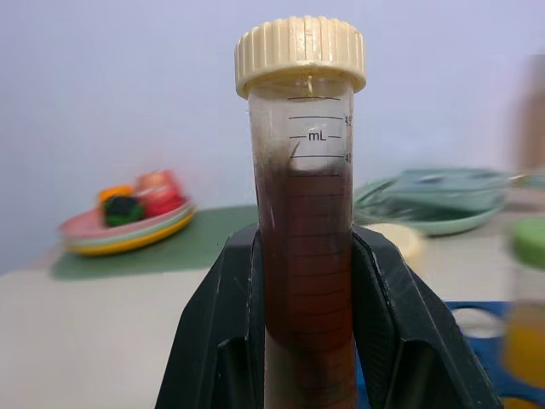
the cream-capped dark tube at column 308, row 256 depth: 0.079 m
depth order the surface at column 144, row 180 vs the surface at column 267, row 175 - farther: the surface at column 144, row 180
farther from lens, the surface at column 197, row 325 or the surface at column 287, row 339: the surface at column 287, row 339
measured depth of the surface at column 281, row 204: 0.079 m
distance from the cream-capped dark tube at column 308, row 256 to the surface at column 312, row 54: 0.044 m
